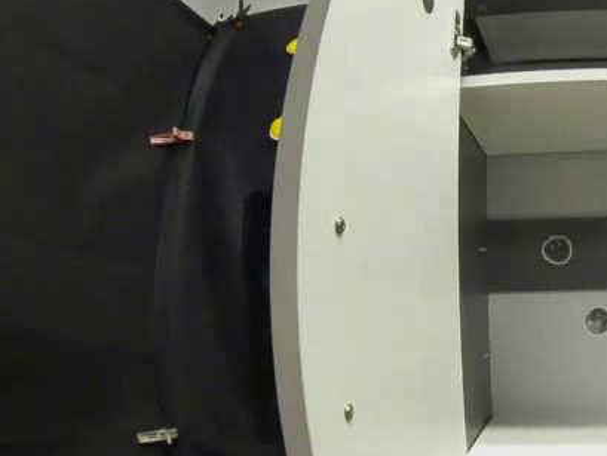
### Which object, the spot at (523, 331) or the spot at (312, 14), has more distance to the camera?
The spot at (523, 331) sits farther back.

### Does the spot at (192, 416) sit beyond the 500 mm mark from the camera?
yes

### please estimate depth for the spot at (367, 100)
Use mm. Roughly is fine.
The depth is 264 mm.

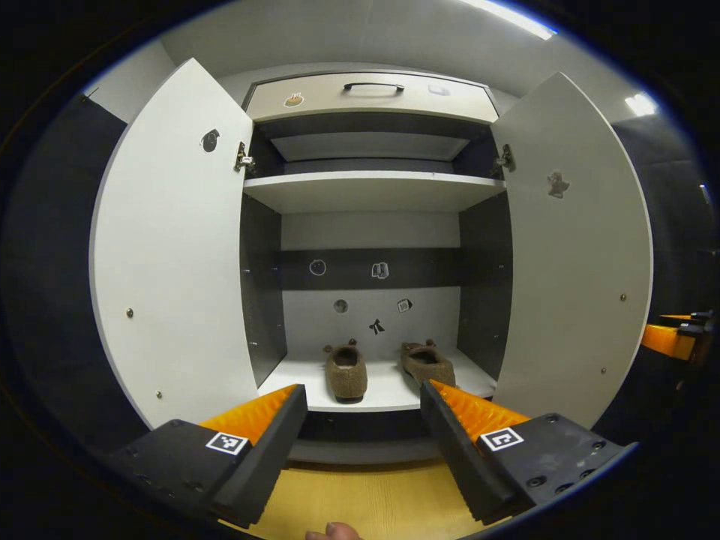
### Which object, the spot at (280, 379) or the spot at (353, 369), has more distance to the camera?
The spot at (280, 379) sits farther back.

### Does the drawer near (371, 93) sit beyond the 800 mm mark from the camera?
no

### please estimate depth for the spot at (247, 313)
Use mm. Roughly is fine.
The depth is 406 mm.

